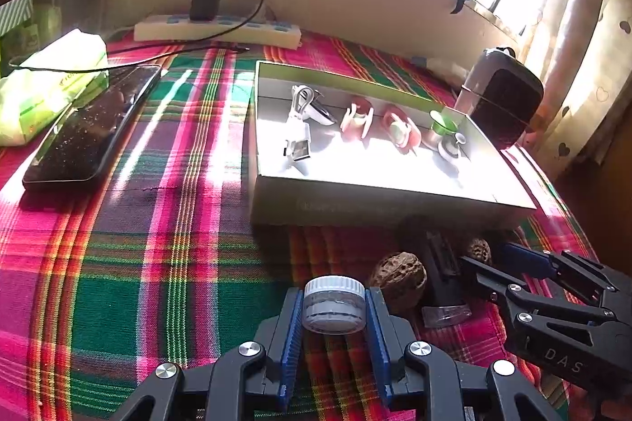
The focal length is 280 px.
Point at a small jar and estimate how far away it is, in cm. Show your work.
Position in the image: (334, 301)
Endpoints: (303, 305), (365, 305)
Apparent size = 365 - 303 = 62 px
Physical size ≈ 2.6 cm
Distance from the camera = focal length · physical size / apparent size = 280 · 2.6 / 62 = 11.7 cm
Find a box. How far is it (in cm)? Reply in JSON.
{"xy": [379, 198], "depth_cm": 14.6}
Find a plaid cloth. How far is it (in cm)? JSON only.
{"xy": [123, 279], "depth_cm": 10.4}
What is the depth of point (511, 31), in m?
0.48
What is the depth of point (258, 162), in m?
0.12
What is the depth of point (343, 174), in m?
0.20
